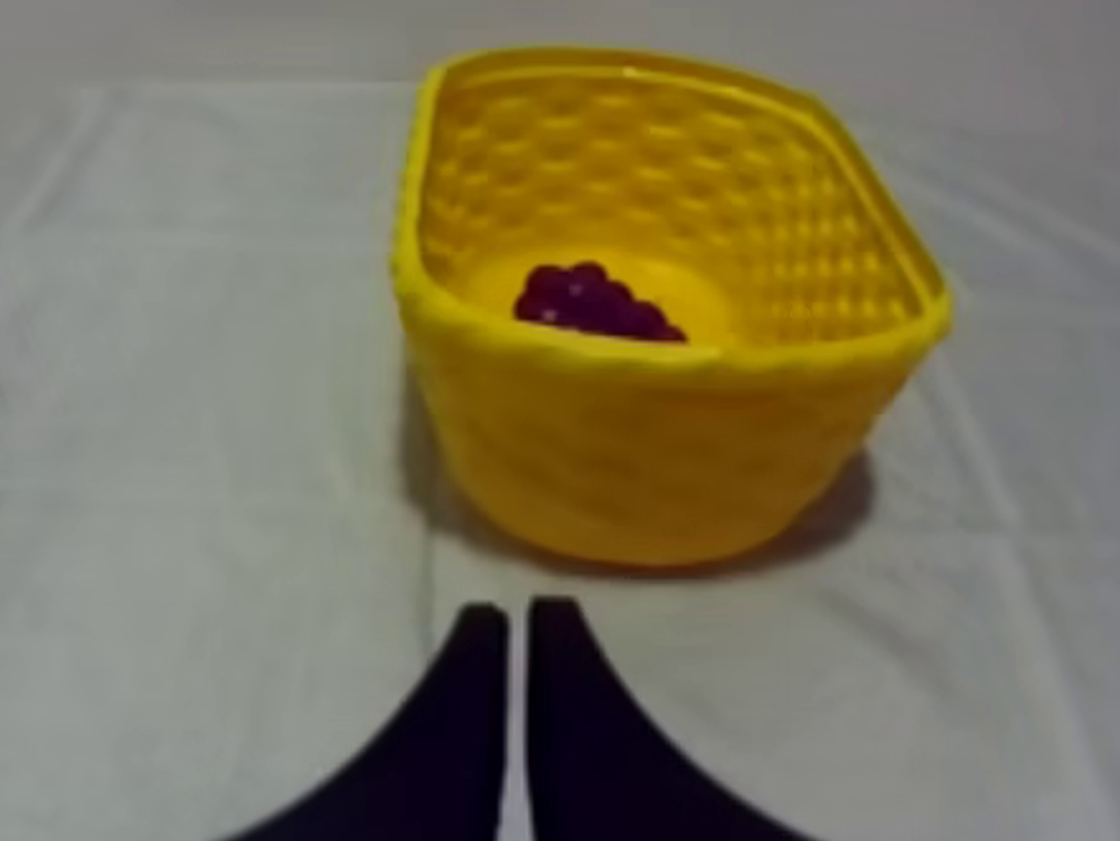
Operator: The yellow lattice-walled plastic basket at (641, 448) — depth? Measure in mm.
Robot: Around 288 millimetres.
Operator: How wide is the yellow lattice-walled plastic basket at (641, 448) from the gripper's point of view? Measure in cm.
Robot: Best guess: 16.4 centimetres.
